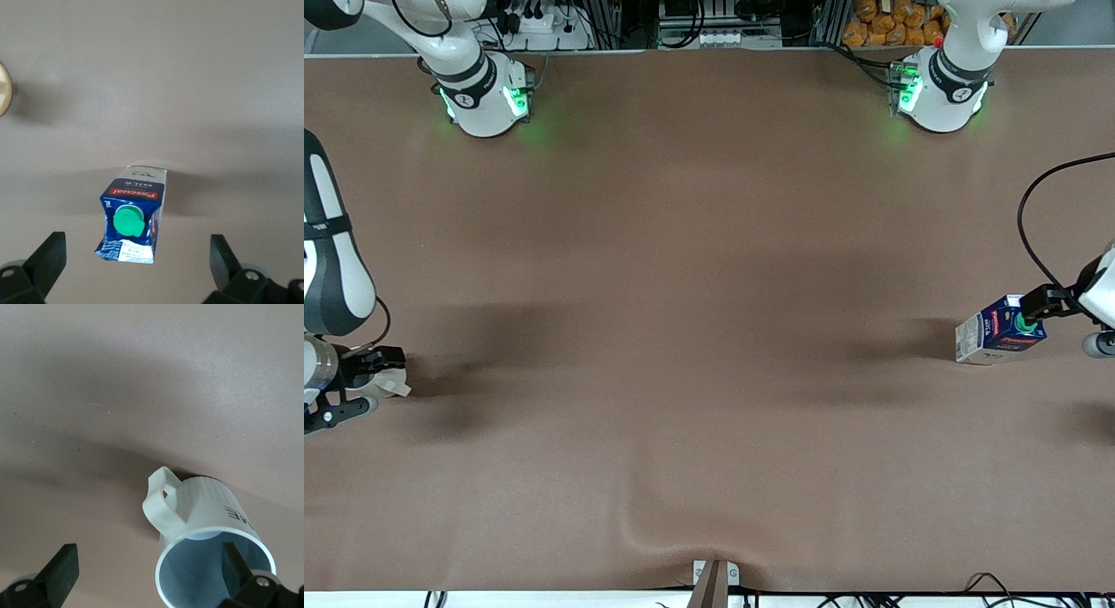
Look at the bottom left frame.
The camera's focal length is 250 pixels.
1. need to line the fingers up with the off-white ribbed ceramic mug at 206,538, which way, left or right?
right
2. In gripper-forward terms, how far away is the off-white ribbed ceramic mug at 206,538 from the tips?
approximately 8.6 centimetres
